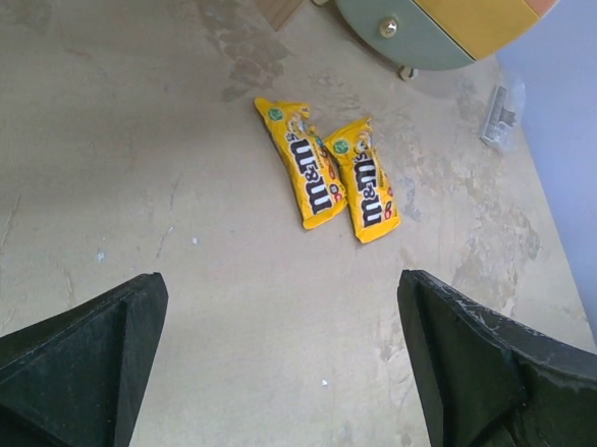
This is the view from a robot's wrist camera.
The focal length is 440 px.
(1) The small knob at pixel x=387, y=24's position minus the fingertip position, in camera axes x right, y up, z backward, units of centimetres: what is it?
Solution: (10.0, 23.3, -34.7)
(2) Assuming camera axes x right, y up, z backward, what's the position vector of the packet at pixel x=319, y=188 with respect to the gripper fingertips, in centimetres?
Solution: (2.0, 4.3, -26.9)
